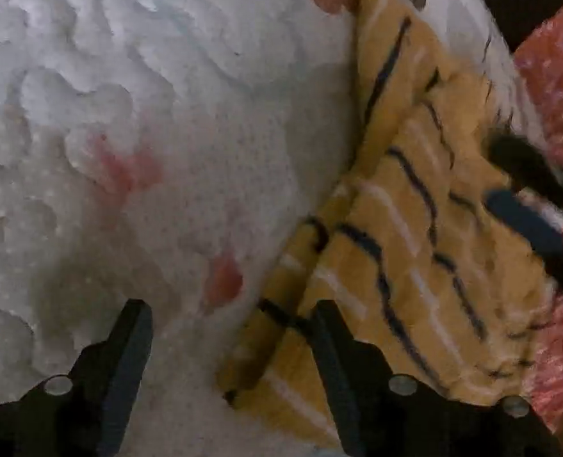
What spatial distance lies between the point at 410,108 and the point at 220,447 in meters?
0.182

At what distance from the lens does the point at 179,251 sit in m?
0.128

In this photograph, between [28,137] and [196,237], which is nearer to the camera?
[28,137]

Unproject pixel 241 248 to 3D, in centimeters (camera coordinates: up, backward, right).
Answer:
(-0.7, -14.6, -1.5)

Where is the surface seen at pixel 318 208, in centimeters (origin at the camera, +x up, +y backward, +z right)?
(0.8, -17.4, 1.6)

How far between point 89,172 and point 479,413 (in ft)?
0.397

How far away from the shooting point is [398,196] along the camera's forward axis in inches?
6.59

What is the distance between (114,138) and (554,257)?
178mm

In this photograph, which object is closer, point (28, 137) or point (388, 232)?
point (28, 137)

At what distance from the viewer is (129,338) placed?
3.55 inches

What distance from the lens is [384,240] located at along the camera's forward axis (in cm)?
16.2

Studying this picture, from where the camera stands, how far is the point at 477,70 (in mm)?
326

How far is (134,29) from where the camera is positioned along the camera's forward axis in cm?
11.7

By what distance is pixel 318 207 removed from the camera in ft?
0.569

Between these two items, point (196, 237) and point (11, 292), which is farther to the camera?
point (196, 237)

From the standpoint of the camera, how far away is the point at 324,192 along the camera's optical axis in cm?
17.7

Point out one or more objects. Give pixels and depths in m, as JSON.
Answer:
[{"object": "quilted mat", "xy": [43, 63], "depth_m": 0.095}]
